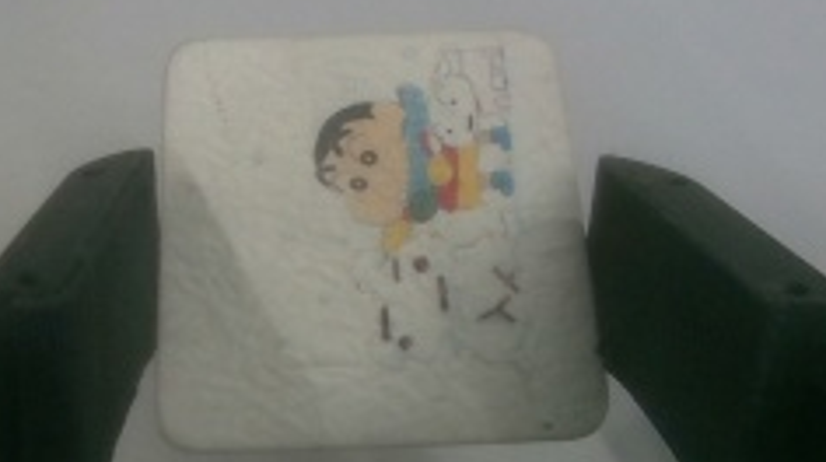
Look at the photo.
[INFO] width (the white square cartoon-printed card): 2.0in
[INFO] distance camera to the white square cartoon-printed card: 3.6in
